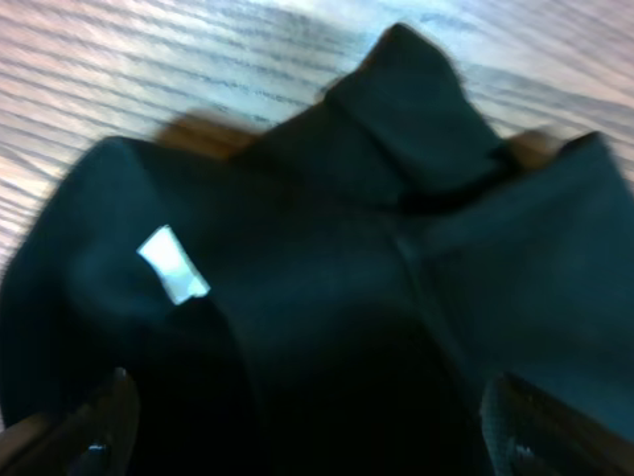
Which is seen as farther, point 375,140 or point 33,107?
point 33,107

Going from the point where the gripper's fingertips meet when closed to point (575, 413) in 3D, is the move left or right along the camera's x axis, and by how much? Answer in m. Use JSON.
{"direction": "right", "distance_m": 0.045}

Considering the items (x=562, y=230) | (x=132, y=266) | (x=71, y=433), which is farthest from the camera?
(x=132, y=266)

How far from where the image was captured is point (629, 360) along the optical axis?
0.145m

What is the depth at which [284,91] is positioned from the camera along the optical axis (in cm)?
17.5

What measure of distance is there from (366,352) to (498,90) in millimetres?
120

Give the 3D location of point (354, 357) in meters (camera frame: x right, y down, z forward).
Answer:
(0.012, 0.039, 0.139)

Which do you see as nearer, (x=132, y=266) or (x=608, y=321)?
(x=608, y=321)

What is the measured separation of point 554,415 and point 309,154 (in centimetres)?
11.3

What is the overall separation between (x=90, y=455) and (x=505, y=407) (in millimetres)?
79

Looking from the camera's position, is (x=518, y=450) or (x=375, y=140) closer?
(x=518, y=450)

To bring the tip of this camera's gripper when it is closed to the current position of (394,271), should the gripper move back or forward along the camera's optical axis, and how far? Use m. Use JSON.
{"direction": "forward", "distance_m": 0.044}

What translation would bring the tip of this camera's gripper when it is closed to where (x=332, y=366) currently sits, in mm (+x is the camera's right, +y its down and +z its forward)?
(7, 7, 43)

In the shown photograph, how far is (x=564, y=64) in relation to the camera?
0.174 meters

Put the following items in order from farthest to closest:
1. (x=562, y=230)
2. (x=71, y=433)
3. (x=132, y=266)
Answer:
(x=132, y=266)
(x=562, y=230)
(x=71, y=433)

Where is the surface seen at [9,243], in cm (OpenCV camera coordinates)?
(-14.4, 0.3, 19.6)

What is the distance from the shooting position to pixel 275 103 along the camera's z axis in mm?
177

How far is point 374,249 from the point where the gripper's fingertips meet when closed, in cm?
5.8

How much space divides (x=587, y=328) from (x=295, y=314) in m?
0.097

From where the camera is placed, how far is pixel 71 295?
16.4 centimetres

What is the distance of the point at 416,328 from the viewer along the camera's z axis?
0.140m

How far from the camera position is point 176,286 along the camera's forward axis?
175 millimetres

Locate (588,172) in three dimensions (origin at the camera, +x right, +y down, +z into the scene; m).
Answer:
(0.092, -0.022, 0.145)

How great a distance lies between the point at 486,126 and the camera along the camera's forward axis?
17.7 centimetres

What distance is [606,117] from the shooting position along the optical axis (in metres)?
0.181

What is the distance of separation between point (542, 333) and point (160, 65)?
174mm

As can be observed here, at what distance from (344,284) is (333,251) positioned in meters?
0.011
